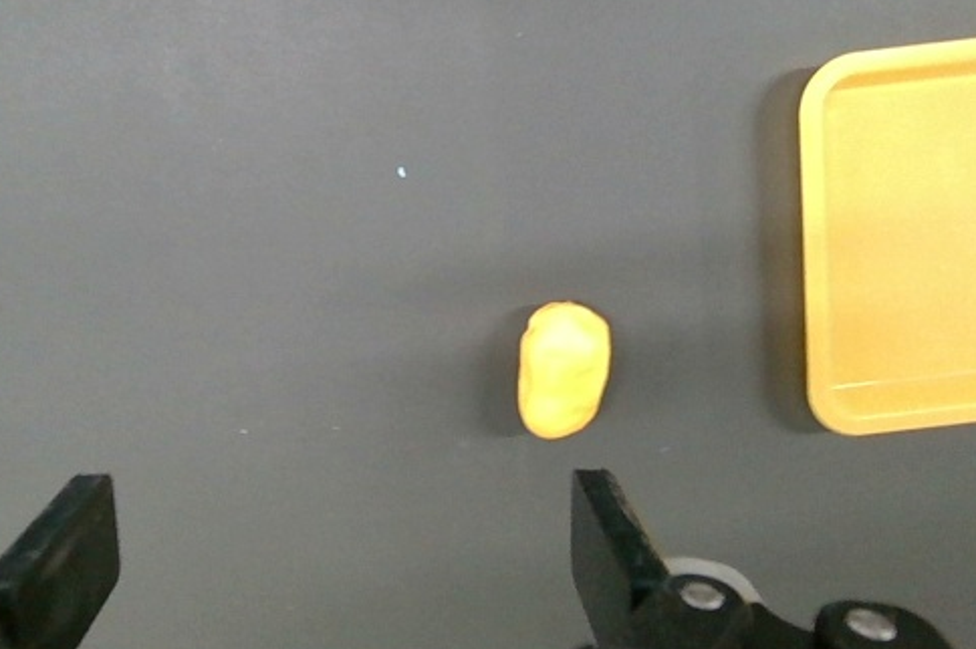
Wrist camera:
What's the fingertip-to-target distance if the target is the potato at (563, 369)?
about 0.367 metres

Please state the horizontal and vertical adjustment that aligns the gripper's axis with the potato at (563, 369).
right 0.119 metres and down 0.060 metres

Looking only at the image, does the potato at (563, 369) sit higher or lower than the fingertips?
higher

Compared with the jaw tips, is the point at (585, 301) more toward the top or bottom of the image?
top

